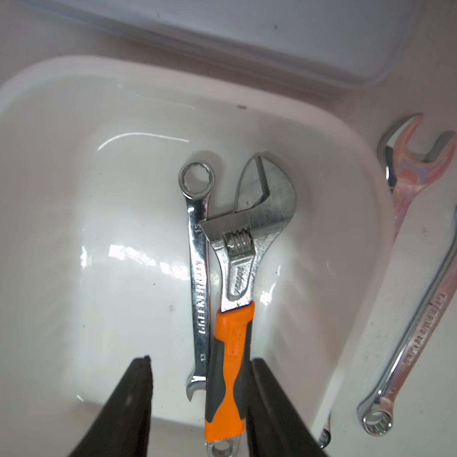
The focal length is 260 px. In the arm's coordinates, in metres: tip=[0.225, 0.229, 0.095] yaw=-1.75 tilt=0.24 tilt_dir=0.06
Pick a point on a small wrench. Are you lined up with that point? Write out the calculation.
Small wrench: at (197, 198)
Spot straight below the gripper: (214, 275)
Error right in the picture ≈ -0.012 m
Error up in the picture ≈ 0.051 m
Picture right, in the arm's axes = (cos(yaw), sin(yaw)) = (cos(-1.75), sin(-1.75)) = (-0.178, -0.984)
Picture up, in the arm's axes = (-sin(yaw), cos(yaw)) = (0.984, -0.178)
Move = error right × picture right + error up × picture up = -0.012 × (-0.178, -0.984) + 0.051 × (0.984, -0.178) = (0.052, 0.003) m
Goal = tip + move = (0.225, 0.229) + (0.052, 0.003) = (0.277, 0.232) m
Length of the move = √(0.052² + 0.003²) = 0.052 m
Lined up (within 0.02 m)? 0.052 ≥ 0.02, so no
